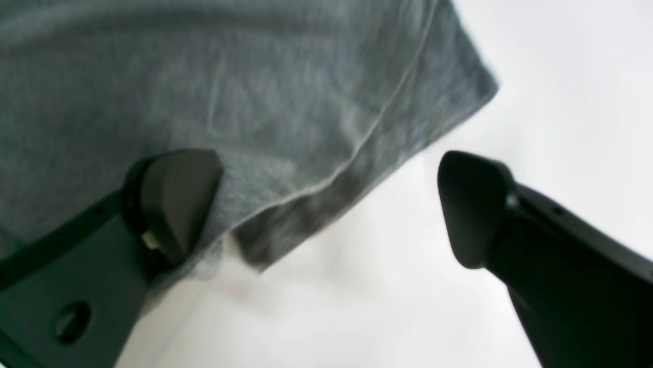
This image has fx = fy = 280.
<question>Range to point [578, 138], in mm? Format: JSON</question>
<answer>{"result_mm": 214}</answer>
<question>Which one is closer up, point [572, 117] or point [434, 348]? Format: JSON</question>
<answer>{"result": "point [434, 348]"}</answer>
<question>How far is point [229, 316] from me, looking through this camera, in mm? Format: JSON</question>
<answer>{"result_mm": 162}</answer>
